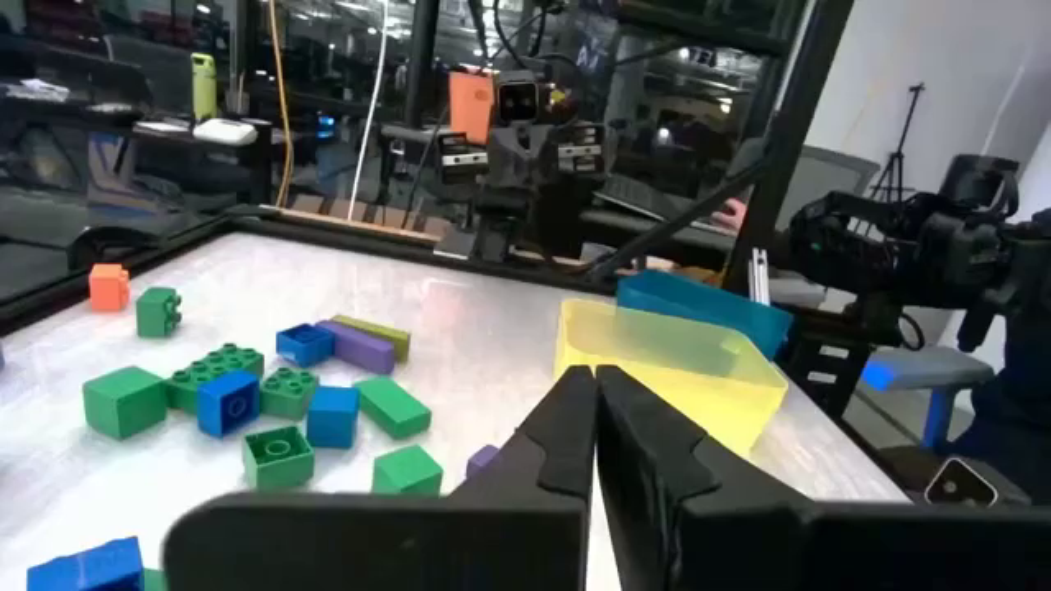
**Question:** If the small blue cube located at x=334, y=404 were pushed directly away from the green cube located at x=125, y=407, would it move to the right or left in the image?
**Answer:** right

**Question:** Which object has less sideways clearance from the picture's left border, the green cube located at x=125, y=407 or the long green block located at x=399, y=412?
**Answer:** the green cube

